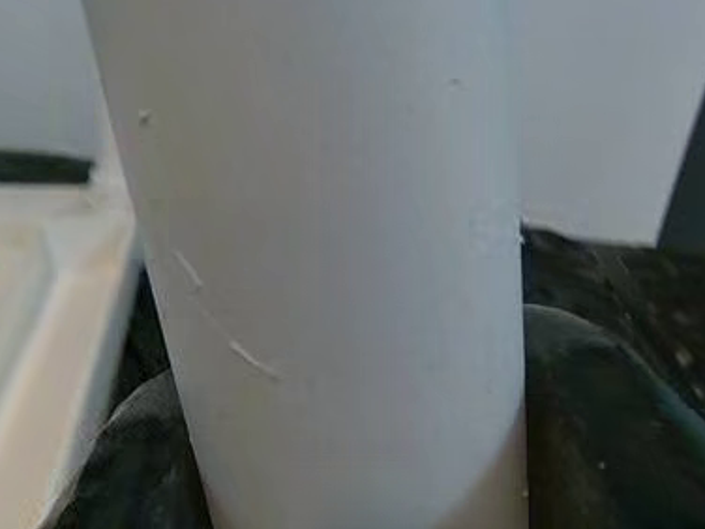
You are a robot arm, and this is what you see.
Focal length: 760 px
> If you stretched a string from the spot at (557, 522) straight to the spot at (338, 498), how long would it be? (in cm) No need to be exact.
It's about 2 cm.
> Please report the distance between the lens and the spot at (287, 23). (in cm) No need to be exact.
About 6 cm from the camera.
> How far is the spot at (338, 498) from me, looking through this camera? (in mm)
It's roughly 66 mm from the lens.
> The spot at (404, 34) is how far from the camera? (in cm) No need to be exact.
Roughly 6 cm from the viewpoint.
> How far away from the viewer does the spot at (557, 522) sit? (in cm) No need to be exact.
Maybe 7 cm.
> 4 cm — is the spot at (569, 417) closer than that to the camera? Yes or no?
no
